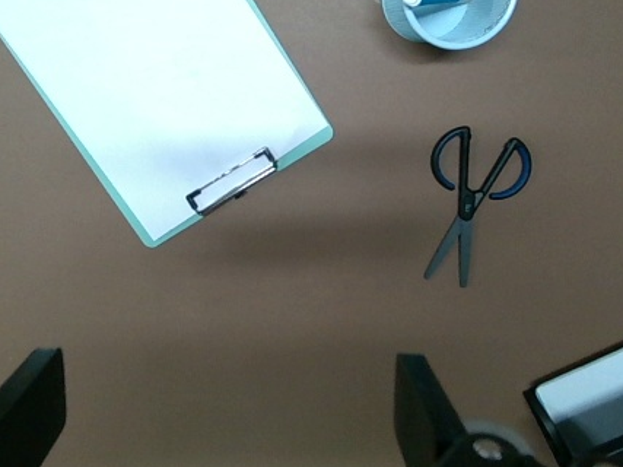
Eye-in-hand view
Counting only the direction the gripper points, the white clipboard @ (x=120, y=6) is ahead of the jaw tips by 15.2 inches.
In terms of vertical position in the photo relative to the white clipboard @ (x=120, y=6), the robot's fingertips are further down.
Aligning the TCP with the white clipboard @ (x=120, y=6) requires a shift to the left.
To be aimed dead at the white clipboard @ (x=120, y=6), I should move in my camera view up.
